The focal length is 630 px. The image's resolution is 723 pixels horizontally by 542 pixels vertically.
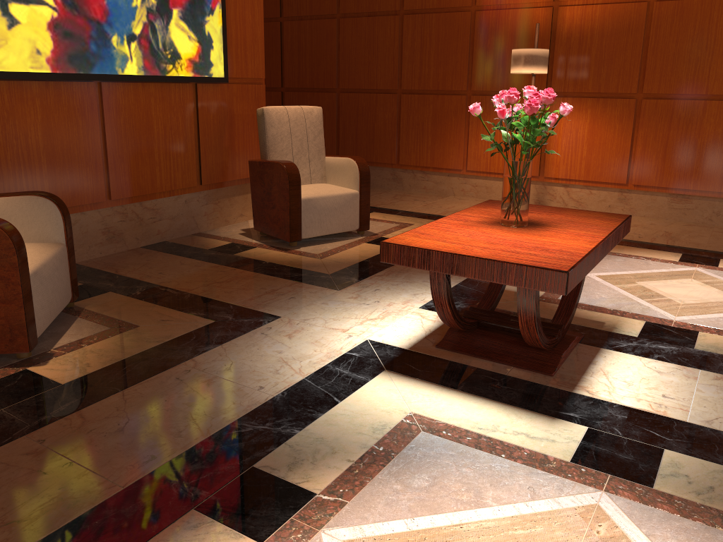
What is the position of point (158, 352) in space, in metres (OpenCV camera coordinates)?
(-0.87, 0.46, 2.68)

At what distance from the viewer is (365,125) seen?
276 inches

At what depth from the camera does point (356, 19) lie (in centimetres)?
682

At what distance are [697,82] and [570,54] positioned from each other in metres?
1.08

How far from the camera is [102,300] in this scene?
3317 mm

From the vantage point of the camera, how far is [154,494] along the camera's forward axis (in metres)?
1.75

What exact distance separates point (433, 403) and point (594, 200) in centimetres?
423

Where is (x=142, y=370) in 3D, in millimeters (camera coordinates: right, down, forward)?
(-878, 499, 2514)

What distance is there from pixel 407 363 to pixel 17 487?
145cm

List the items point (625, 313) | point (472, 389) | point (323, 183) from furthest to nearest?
1. point (323, 183)
2. point (625, 313)
3. point (472, 389)

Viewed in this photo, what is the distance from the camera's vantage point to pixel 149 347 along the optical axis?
273cm

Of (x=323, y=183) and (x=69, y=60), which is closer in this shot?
(x=69, y=60)

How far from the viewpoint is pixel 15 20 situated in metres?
3.37

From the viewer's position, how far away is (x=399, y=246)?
239cm

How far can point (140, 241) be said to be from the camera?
14.4 ft

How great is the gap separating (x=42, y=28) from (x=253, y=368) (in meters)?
2.38

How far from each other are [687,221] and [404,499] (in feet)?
15.6

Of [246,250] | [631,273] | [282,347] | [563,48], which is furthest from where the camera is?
[563,48]

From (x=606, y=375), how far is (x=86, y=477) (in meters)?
1.93

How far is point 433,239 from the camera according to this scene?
2471 millimetres

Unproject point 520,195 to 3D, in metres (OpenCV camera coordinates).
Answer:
(0.68, -0.21, 2.66)

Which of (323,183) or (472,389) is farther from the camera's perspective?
(323,183)

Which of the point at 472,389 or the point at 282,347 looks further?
the point at 282,347
